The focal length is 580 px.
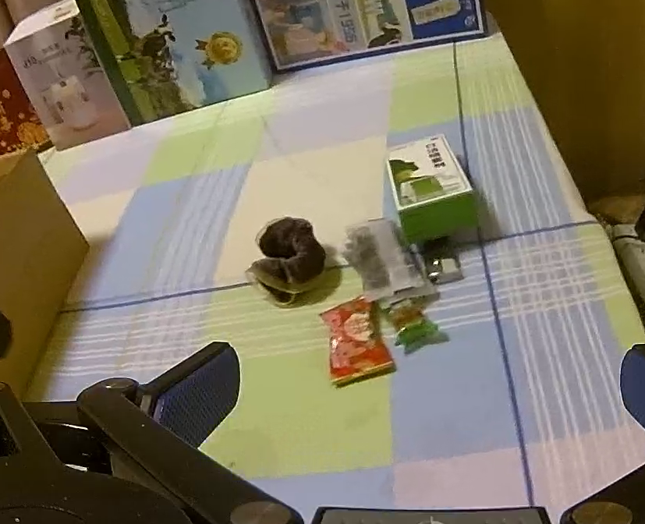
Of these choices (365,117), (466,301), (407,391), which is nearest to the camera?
(407,391)

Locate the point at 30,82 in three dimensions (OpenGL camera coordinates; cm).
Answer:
(-41.7, 23.3, -71.1)

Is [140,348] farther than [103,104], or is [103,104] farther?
[103,104]

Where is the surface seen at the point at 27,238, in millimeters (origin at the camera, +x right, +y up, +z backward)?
(-276, 15, -492)

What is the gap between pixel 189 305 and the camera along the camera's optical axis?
48.4 centimetres

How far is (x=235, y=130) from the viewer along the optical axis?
26.41 inches

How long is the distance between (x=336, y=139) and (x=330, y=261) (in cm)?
17.5

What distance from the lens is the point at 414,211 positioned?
16.22 inches

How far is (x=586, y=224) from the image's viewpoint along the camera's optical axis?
414 millimetres

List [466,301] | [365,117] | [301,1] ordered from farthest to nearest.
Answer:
[301,1] > [365,117] > [466,301]

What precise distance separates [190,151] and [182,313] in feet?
0.838

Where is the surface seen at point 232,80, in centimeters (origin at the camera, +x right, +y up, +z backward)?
(-12.0, 22.7, -71.6)

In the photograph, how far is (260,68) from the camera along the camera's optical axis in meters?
0.705

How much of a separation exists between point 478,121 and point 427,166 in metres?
0.134

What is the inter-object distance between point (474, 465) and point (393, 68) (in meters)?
0.503

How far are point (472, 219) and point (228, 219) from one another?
0.243m

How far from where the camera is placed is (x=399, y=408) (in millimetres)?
357

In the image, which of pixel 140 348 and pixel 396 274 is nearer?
pixel 396 274

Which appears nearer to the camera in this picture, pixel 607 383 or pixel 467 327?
pixel 607 383

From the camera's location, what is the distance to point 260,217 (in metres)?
0.538

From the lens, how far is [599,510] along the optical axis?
56 mm

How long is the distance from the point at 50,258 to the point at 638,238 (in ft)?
2.375

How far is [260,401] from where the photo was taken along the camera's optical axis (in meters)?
0.394
